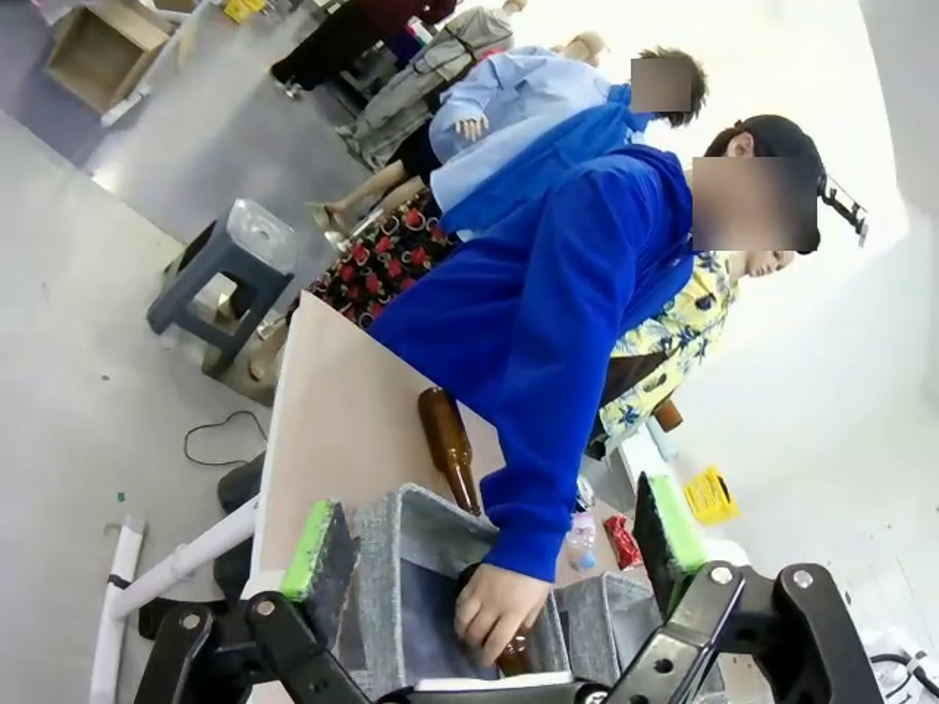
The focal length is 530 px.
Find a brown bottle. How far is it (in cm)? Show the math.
Position in the image: (442, 421)
Edges: (434, 458), (470, 447)
Span in pixels = sqrt((470 - 434)^2 + (458 - 447)^2) = 38 px
Physical span: about 5.3 cm
Distance from the camera = focal length * physical span / span in pixels = 530 * 5.3 / 38 = 73.9 cm
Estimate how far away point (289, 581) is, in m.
0.103
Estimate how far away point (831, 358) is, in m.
2.781
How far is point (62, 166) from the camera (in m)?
1.151
